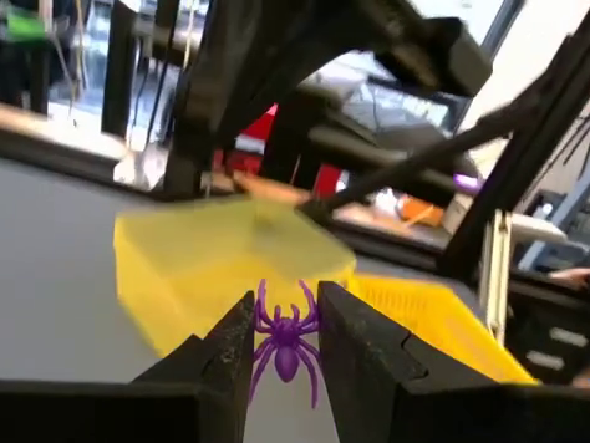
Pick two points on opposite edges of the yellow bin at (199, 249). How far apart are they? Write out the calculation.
Actual size ≈ 19.5 cm
Opposite edges: (119, 292), (322, 230)
Size in pixels = √((322 − 119)² + (292 − 230)²) = 212 px
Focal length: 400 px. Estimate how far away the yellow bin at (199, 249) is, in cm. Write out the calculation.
Depth = focal length × actual size / size in pixels = 400 × 19.5 / 212 = 36.8 cm
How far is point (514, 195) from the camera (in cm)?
44.7
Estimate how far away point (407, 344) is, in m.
0.069
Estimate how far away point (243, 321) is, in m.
0.077
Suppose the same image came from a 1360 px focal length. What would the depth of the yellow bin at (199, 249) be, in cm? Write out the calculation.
Depth = focal length × actual size / size in pixels = 1360 × 19.5 / 212 = 125.1 cm
